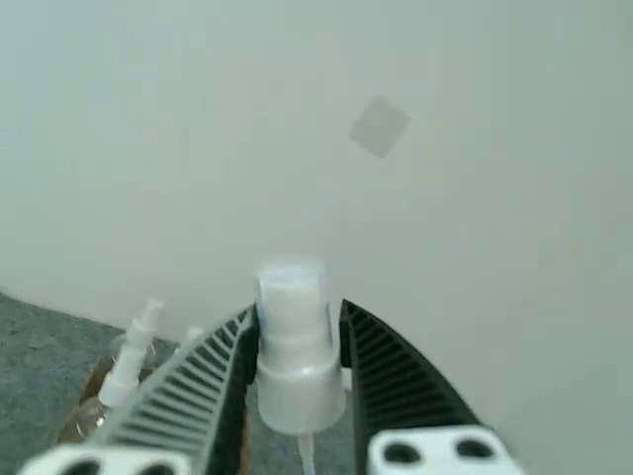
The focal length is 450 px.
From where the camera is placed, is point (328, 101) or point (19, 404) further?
point (328, 101)

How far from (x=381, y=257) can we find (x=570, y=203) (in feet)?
0.931

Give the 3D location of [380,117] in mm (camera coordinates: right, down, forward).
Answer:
(79, -145, 540)

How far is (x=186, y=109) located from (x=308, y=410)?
43.0 cm

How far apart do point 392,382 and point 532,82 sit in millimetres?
567

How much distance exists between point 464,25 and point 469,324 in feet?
1.494

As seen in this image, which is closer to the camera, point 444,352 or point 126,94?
point 126,94

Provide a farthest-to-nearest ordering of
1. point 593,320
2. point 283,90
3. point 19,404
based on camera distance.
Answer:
point 593,320 → point 283,90 → point 19,404

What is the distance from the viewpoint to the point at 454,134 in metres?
0.568

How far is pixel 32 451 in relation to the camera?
355 millimetres

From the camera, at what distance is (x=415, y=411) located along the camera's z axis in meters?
0.086

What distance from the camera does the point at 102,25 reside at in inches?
16.94

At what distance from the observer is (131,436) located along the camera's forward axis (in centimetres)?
7.8

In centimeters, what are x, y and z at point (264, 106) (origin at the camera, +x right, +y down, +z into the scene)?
(-5.7, -14.8, 50.4)

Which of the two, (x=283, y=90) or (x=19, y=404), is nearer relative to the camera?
(x=19, y=404)

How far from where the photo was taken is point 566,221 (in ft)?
2.179

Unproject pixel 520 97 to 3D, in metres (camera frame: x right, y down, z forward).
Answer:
(0.256, -0.174, 0.558)

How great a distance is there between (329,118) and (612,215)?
0.463 meters

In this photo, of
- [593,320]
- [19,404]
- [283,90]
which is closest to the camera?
[19,404]

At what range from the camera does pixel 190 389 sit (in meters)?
0.091

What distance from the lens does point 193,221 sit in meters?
0.554

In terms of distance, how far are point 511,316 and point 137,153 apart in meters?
0.624

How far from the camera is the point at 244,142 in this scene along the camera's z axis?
1.707 feet
